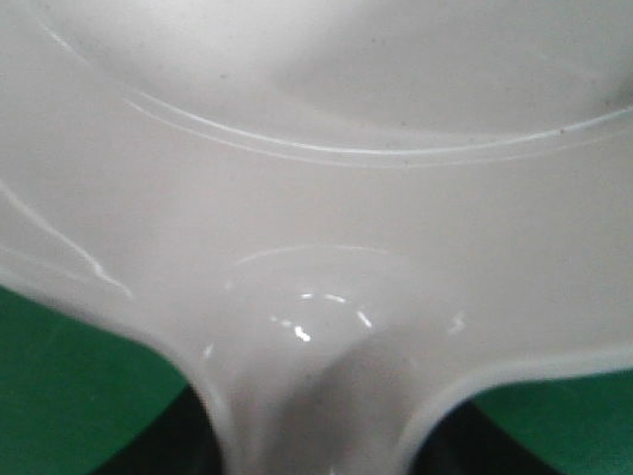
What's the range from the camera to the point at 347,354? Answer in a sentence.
The z-distance from the camera to the point at 347,354 is 3.8in.
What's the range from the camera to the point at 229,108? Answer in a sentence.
The z-distance from the camera to the point at 229,108 is 4.8in.
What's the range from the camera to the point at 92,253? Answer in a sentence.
The z-distance from the camera to the point at 92,253 is 4.3in.
